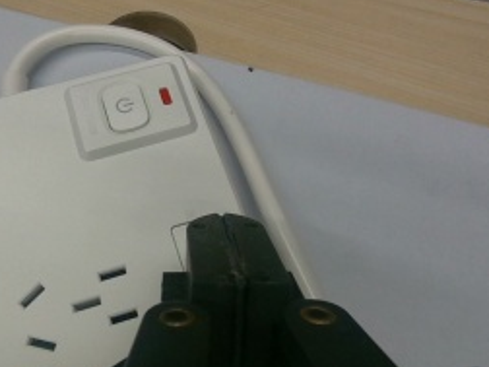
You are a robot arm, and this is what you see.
<question>With y growing downward, would a filter keeping objects whose y is smaller than the y of the power strip keep the switch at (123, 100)?</question>
<answer>yes</answer>
<question>Would the switch have to move rightward in the picture to reach its centre?</question>
<answer>yes</answer>
<question>Which side of centre would the switch appear on in a copy of this photo wrongly mirrored left-to-right once, left or right?</question>
<answer>right</answer>
<question>If you covered the right half of this photo with your hand, would most of the power strip still be visible?</question>
<answer>yes</answer>
<question>Taking max over x of the image's centre point and the power strip, which would be picked, the object or the centre?</question>
<answer>the centre</answer>
<question>Which side of the photo, bottom or top, should a crop start from so that the power strip disappears before the switch?</question>
<answer>bottom</answer>
